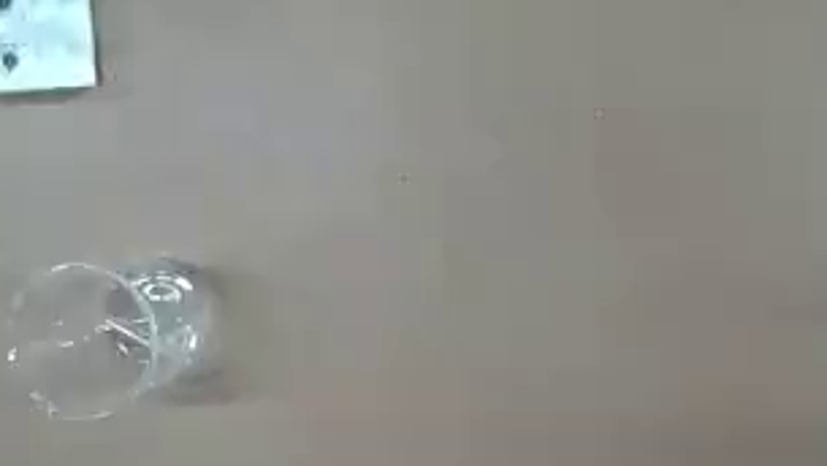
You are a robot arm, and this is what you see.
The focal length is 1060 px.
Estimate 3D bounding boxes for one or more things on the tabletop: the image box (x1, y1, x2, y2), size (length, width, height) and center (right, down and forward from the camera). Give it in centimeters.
1. clear glass cup: [8, 257, 220, 420]; [12.9, 8.9, 1.5]; [-17.8, 6.1, 62.6] cm

